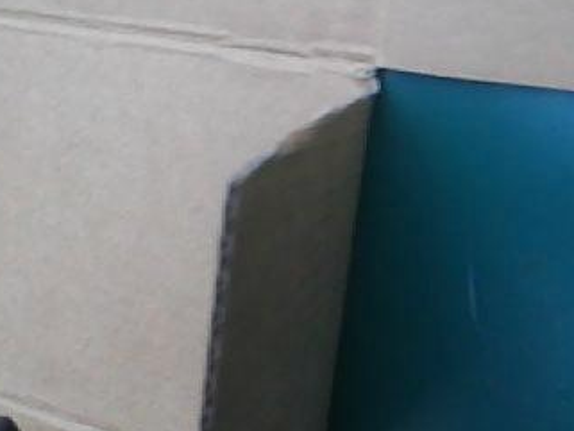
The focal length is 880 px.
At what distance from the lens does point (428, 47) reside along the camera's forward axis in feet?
0.569

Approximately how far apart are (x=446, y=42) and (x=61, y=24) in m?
0.094

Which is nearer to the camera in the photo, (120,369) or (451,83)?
(451,83)

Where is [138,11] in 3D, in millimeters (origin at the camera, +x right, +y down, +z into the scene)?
(-33, -46, 202)

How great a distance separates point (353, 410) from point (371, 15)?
8.6 centimetres

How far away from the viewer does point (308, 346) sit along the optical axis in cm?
17.0

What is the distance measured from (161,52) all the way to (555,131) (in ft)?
0.290

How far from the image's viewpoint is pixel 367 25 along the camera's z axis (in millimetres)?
178

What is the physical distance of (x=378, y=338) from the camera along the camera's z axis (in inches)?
7.50

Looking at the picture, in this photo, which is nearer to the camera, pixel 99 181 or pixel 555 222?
pixel 555 222

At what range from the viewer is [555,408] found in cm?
17.6

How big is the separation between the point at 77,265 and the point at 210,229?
4.2 centimetres

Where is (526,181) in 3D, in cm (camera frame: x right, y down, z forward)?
(4.6, -0.6, 17.0)

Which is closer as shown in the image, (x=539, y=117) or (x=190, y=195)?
(x=539, y=117)

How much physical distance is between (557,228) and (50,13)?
12.6 cm

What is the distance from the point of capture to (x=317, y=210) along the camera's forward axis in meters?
0.158

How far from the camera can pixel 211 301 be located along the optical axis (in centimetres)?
20.9

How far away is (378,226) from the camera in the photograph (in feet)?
0.608

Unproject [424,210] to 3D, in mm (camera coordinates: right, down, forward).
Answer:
(28, -1, 180)

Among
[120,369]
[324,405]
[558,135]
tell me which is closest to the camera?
[558,135]

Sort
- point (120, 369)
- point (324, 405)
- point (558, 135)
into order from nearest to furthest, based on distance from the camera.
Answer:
point (558, 135) → point (324, 405) → point (120, 369)

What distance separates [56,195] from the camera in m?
0.223

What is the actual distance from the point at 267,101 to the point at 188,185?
0.029 metres
